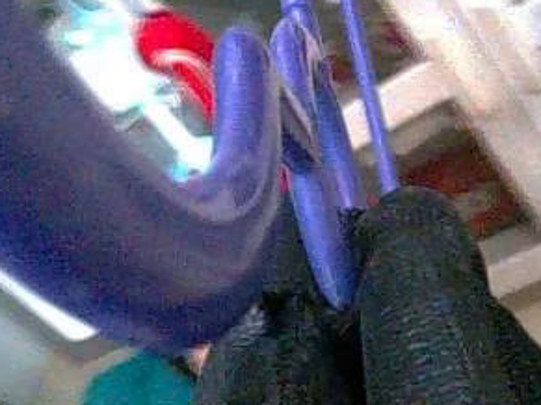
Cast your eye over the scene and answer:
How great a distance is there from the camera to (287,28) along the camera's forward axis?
0.329ft

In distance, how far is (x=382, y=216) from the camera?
0.268ft

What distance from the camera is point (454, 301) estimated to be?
0.07 meters

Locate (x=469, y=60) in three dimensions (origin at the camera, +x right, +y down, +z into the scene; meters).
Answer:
(0.234, -0.168, 0.872)

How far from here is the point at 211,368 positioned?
0.07 metres

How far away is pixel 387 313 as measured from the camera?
0.07 meters

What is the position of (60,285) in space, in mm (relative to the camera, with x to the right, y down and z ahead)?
(-16, 6, 58)

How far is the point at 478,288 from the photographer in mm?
70

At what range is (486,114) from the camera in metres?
0.92

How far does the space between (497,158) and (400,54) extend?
0.20 meters

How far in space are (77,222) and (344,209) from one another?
0.121ft

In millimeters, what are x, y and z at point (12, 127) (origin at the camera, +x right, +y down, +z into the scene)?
(-17, -5, 51)

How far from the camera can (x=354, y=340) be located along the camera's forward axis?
0.237 feet

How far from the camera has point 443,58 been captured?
2.854 feet
